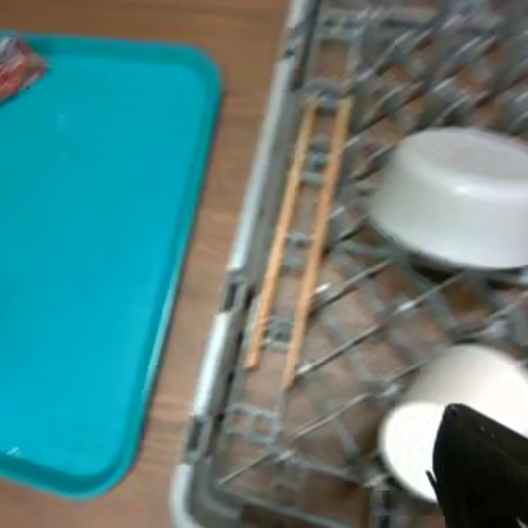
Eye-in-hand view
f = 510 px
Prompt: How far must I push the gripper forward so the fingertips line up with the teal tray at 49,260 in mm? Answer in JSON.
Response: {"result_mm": 353}

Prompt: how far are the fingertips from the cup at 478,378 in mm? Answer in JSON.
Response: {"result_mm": 272}

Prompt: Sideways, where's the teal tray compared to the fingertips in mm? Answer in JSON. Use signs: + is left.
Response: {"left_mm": 134}

